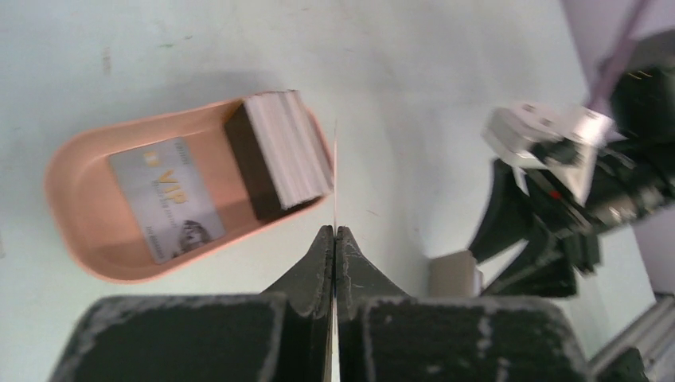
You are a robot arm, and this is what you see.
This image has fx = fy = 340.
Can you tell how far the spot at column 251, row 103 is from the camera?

Close to 24.9 cm.

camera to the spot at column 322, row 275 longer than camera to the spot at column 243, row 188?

no

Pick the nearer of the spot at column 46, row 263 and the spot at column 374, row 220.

I'd say the spot at column 46, row 263.

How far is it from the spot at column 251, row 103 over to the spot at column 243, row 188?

Just about 7.5 cm.

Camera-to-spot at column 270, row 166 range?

I'd estimate 24.5 cm.

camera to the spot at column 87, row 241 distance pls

Close to 22.9 cm.

